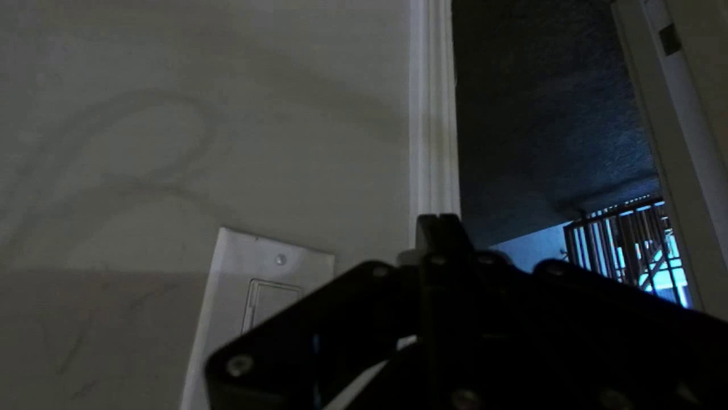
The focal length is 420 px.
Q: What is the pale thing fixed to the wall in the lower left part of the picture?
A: A light switch with its cover plate
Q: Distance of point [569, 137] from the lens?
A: Approximately 1977 millimetres
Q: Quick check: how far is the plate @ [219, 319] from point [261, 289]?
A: Approximately 31 millimetres
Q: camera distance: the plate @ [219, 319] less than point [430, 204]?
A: Yes
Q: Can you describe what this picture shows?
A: A dim, tilted view past a dark gripper shows a pale wall with a light switch, a white door frame, and a doorway leading to another space with a bright barred window or railing in the distance.
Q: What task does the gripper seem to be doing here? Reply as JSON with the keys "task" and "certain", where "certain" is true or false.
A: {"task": "possibly reaching toward a light switch or moving through a doorway", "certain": false}
